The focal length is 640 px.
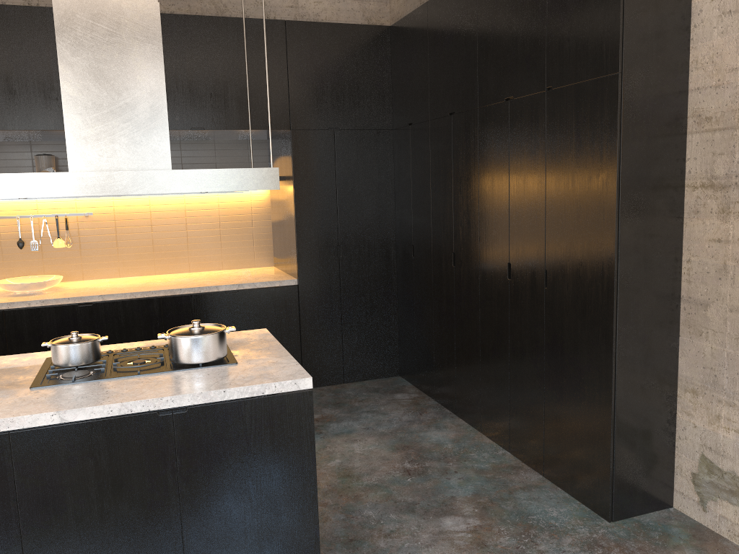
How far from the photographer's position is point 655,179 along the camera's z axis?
3025 millimetres

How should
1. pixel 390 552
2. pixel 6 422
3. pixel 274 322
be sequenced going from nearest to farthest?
pixel 6 422 < pixel 390 552 < pixel 274 322

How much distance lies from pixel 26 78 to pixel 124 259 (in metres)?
1.81

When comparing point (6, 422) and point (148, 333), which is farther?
point (148, 333)

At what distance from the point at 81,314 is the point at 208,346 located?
2.52 metres

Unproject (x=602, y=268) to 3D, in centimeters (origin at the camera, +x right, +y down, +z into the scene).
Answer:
(113, -4, 309)

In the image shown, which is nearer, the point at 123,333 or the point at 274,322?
the point at 123,333

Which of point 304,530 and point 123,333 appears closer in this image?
point 304,530

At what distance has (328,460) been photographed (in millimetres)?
4028

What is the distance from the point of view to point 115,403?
2326mm

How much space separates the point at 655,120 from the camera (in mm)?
2983

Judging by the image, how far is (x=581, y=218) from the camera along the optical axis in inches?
126

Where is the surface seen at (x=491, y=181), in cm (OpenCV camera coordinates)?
(76, -60, 401)

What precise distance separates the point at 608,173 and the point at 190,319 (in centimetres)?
338

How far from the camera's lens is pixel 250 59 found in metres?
4.99

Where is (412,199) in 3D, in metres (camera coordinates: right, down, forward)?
(0.35, -0.63, 5.18)

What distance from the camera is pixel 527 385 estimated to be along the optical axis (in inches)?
149

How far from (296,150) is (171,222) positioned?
4.99 ft

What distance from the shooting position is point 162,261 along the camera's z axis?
592 centimetres

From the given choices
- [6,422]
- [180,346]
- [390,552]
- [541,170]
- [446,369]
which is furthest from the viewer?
[446,369]

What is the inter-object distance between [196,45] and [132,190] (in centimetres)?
280

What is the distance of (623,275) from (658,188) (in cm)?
45

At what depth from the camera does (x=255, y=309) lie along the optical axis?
524 cm
